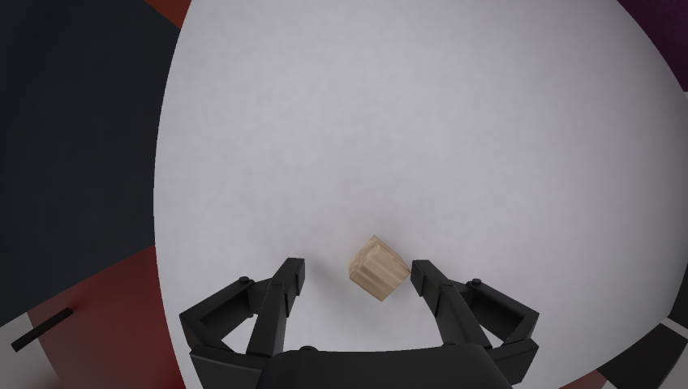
How far past the fingertips, in the pointing direction, is the spot at pixel 617,250?
Options: 0.9 in | 6.5 in | 1.7 in | 3.4 in
Answer: 0.9 in
up or down in the cam view to aim at the spot at pixel 617,250
Options: down | up
Answer: down
From the wrist camera, does the spot at pixel 585,322 show up left or right of the gripper?
Options: right | left
Answer: right
Gripper needs to face the cube at 377,269. What's the shift across and up/down?
Answer: right: 0.4 in / up: 0.2 in
Determine the lateral and vertical displacement of the end effector required to align it with the spot at pixel 393,173 in the tool frame.
Options: left: 0.8 in / up: 2.1 in | right: 0.8 in / up: 2.1 in | right: 0.8 in / down: 2.1 in | left: 0.8 in / down: 2.1 in
Answer: right: 0.8 in / up: 2.1 in
sideways offset the spot at pixel 617,250 vs gripper
Options: left: 12.2 in | right: 12.2 in
Answer: right: 12.2 in
